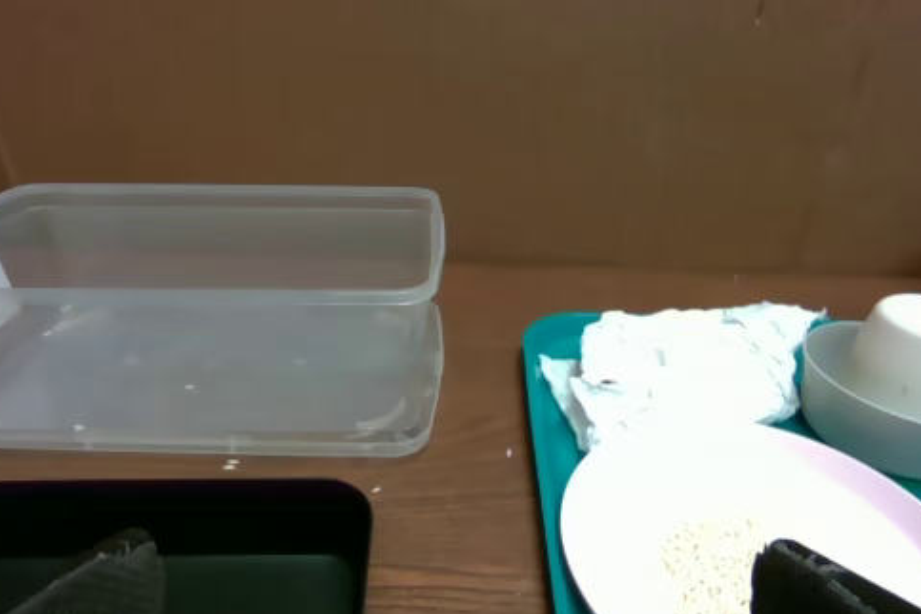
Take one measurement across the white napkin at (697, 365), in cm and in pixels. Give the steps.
Physical size ≈ 15.7 cm
Opposite edges: (551, 387), (793, 352)
Apparent size = √((793 - 551)² + (387 - 352)²) = 245 px
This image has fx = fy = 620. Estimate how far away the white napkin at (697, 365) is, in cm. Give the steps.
Distance from the camera = focal length × physical size / apparent size = 620 × 15.7 / 245 = 39.7 cm
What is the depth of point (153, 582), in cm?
9.3
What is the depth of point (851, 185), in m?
0.571
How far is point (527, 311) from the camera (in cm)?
53.0
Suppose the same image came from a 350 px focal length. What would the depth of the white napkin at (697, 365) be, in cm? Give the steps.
Distance from the camera = focal length × physical size / apparent size = 350 × 15.7 / 245 = 22.4 cm
